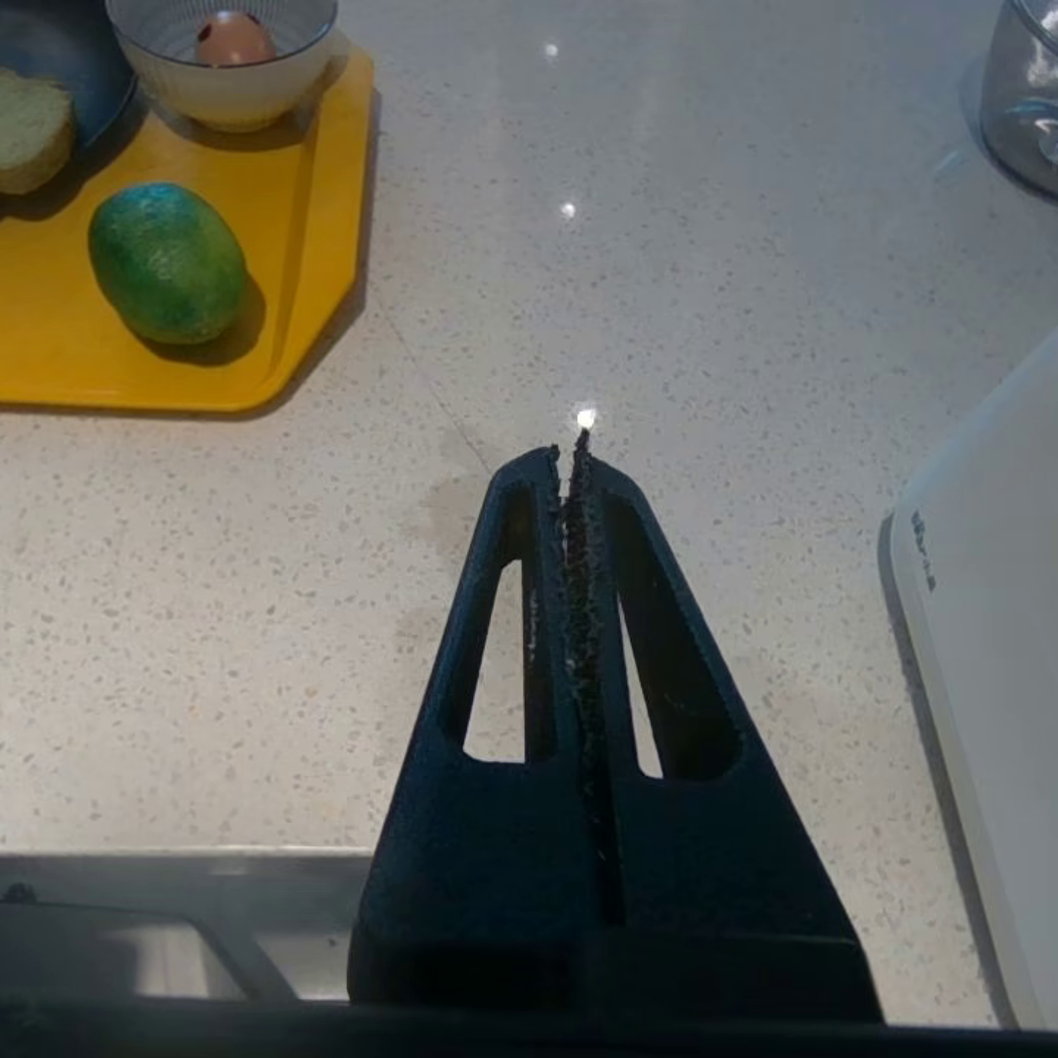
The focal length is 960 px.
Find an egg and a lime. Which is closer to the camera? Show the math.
Egg: pixel (232, 46), depth ~ 48.5 cm
Lime: pixel (160, 240), depth ~ 39.2 cm
Comparison: 39.2 < 48.5
Answer: lime
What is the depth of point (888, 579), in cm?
38.8
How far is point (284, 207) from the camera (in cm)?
48.4
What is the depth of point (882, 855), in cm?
33.1
